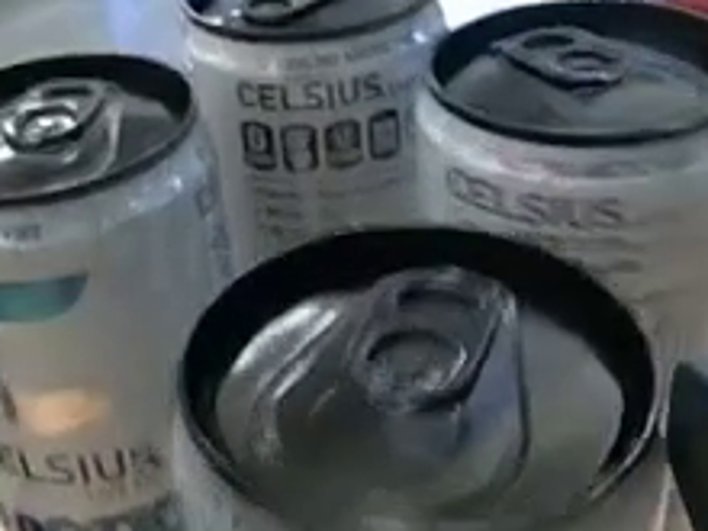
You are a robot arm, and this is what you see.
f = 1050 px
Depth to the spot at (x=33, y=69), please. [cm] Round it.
20
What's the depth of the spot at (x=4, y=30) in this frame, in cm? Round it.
283
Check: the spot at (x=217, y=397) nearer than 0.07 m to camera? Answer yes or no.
No
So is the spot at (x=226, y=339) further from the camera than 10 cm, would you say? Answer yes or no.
Yes
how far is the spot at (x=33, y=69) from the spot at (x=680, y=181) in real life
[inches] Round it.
5
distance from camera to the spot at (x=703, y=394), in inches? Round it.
4
